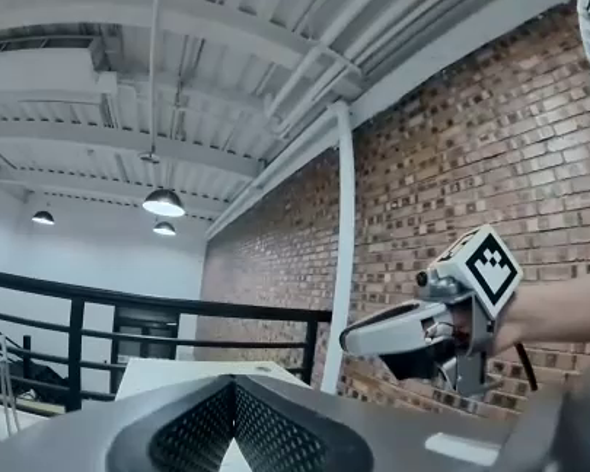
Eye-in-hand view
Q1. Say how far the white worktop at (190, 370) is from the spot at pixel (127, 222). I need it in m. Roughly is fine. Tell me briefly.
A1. Around 5.4 m, point to point.

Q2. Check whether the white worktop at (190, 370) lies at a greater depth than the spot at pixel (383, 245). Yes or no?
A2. no

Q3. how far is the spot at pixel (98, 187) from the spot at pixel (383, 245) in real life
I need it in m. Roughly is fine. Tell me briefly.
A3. Around 5.0 m, point to point.

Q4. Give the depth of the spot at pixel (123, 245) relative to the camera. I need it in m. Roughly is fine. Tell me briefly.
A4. Approximately 4.3 m.

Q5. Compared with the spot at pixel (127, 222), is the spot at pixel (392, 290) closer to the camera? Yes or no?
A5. yes

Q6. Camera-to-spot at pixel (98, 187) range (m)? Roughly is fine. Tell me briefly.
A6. Maybe 3.3 m.

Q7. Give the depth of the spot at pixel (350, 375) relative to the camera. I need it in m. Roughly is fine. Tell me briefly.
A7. Depth: 1.2 m.

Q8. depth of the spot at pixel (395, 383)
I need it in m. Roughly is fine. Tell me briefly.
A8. The spot at pixel (395, 383) sits about 1.0 m away.

